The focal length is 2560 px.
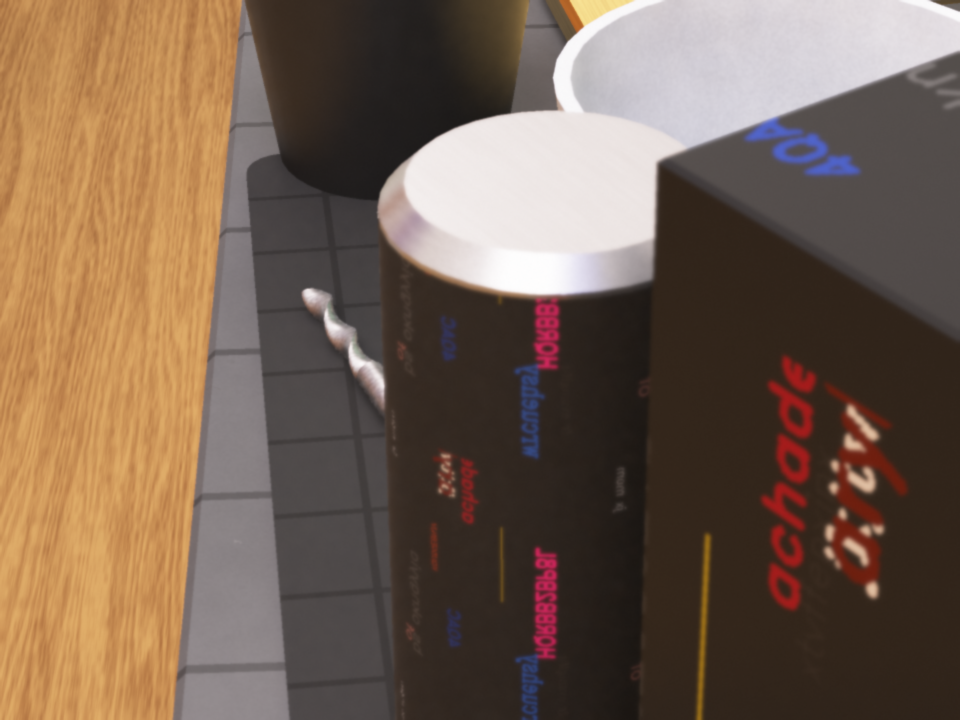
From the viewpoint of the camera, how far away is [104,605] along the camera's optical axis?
80.09 inches

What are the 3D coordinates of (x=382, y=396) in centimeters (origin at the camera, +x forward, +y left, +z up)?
(56.7, 2.2, -0.8)

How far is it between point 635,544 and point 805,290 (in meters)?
0.095

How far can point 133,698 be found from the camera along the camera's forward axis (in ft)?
6.355

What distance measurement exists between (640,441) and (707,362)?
0.057m

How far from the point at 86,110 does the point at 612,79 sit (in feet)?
7.608

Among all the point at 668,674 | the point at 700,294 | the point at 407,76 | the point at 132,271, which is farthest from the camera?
the point at 132,271

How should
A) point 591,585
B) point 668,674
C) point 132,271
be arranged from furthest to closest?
1. point 132,271
2. point 591,585
3. point 668,674

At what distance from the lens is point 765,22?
0.519 meters

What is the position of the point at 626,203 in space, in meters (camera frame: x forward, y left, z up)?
(0.375, -0.021, 0.023)

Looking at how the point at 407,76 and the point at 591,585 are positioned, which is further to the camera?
the point at 407,76

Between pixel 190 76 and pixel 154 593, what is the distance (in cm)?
93.9

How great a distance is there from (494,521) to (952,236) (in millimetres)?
107

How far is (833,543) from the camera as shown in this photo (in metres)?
0.313

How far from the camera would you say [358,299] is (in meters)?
0.614

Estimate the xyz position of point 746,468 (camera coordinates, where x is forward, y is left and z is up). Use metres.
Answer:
(0.324, -0.034, -0.014)

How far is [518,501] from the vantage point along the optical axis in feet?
1.252

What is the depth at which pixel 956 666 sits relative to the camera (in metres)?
0.301

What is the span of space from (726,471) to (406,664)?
10.5 cm

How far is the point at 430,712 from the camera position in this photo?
41.4 centimetres

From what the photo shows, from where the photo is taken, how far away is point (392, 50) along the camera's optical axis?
625 mm

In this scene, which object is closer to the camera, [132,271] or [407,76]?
[407,76]

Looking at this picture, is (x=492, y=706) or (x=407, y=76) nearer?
(x=492, y=706)
